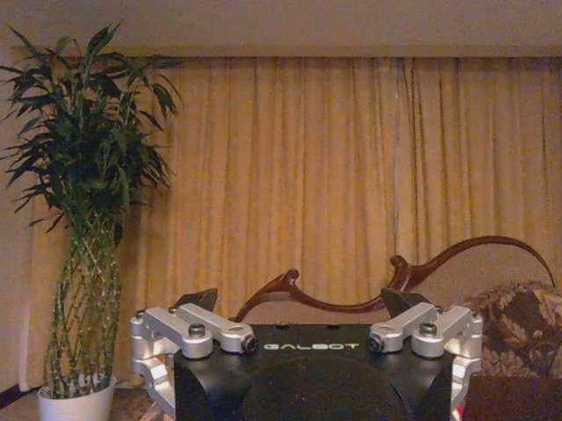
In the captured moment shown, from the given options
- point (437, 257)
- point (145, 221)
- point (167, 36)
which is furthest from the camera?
point (145, 221)

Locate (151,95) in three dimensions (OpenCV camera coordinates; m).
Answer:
(-0.907, -0.808, 2.425)

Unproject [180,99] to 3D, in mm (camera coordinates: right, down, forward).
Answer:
(-711, -786, 2457)

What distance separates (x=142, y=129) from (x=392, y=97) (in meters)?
1.765

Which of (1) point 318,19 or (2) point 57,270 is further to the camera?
(2) point 57,270

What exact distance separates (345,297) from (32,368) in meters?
2.161

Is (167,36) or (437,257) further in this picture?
(167,36)

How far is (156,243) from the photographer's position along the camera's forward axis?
2.366 meters

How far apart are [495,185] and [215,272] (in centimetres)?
202.4

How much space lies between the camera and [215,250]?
2.367 m

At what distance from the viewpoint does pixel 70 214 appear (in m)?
1.673

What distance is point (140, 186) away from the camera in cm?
239.1

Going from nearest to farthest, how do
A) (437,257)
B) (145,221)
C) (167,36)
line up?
1. (437,257)
2. (167,36)
3. (145,221)

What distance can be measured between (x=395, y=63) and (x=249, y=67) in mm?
1039

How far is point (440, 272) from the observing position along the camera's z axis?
1794 millimetres

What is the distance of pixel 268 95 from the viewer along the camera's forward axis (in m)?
2.443

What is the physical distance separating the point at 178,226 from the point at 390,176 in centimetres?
149.7

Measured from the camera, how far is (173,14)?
1895mm

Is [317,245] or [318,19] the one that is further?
[317,245]

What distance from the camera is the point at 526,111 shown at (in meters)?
2.405

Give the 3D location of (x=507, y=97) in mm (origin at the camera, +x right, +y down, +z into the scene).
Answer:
(1599, -803, 2417)

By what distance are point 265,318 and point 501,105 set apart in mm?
2193

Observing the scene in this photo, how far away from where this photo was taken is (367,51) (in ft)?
7.573
